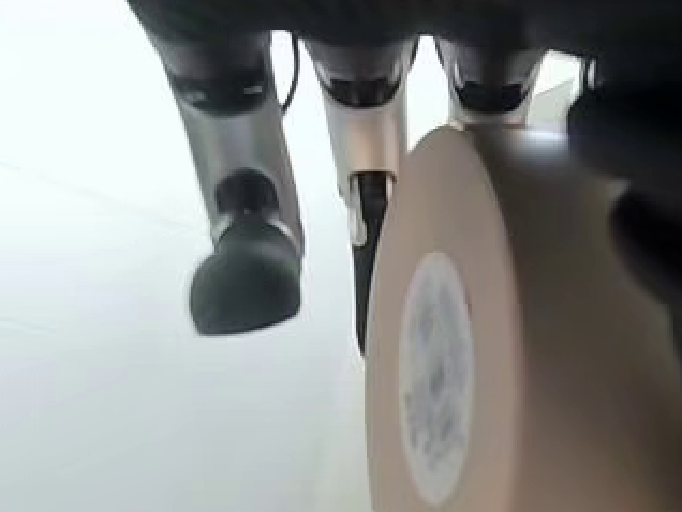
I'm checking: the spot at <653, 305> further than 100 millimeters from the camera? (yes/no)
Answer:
no
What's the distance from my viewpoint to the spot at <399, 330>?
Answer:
From the lens, the spot at <399, 330> is about 120 millimeters away.
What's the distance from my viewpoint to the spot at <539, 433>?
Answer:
The spot at <539, 433> lies at roughly 79 millimeters from the camera.
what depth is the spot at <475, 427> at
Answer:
The spot at <475, 427> lies at roughly 90 millimeters from the camera.
